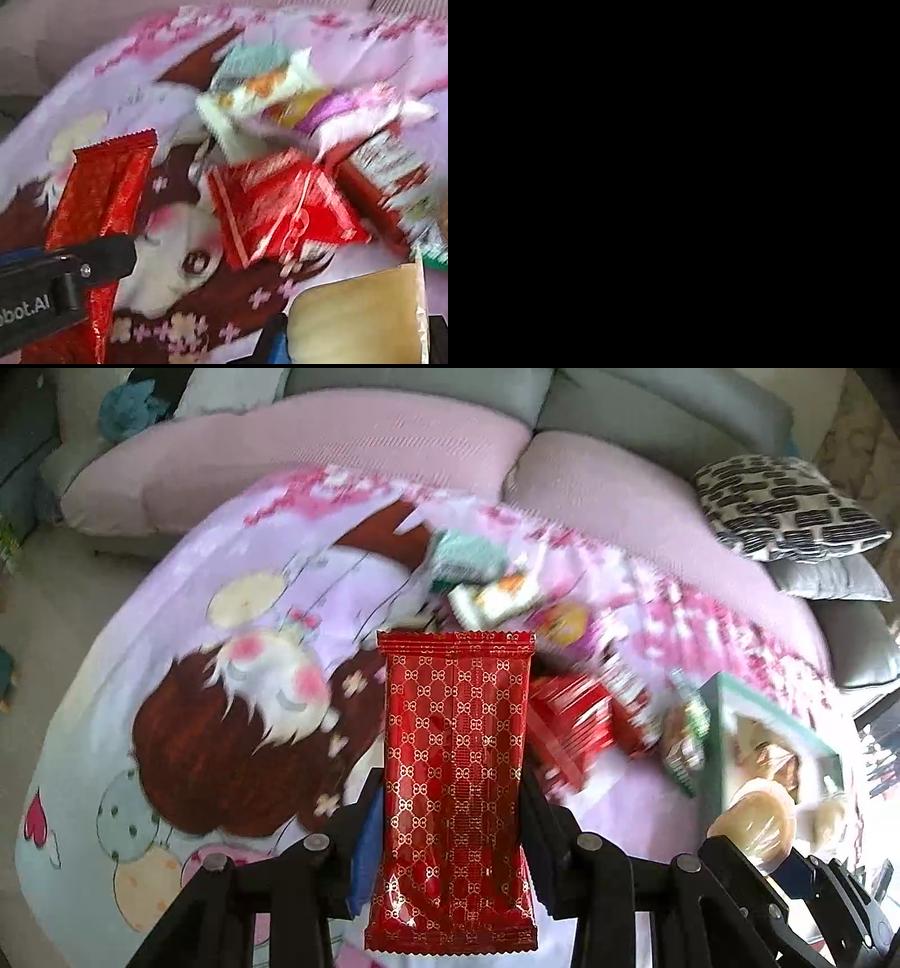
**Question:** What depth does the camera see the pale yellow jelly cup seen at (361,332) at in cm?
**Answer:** 9.6 cm

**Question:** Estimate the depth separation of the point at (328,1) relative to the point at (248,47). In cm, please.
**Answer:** 14.9 cm

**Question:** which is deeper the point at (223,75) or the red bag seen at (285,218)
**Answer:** The point at (223,75)

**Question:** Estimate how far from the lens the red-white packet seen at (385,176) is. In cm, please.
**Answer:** 21.1 cm

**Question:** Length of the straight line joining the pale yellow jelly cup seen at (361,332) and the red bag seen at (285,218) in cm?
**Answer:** 10.2 cm

